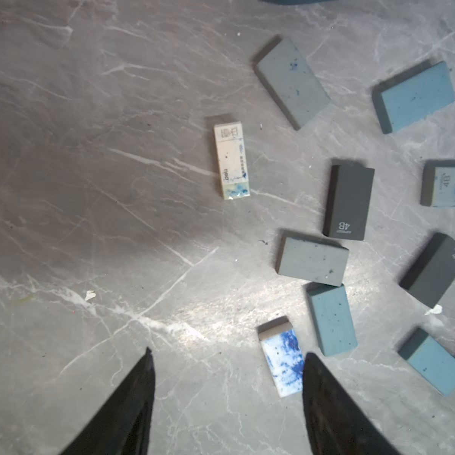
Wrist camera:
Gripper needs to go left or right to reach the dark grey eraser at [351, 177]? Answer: right
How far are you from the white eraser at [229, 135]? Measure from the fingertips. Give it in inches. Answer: Something like 4.5in.
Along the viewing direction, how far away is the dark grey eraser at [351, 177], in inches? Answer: Looks like 6.4in.
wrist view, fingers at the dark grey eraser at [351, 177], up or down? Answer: Should be up.
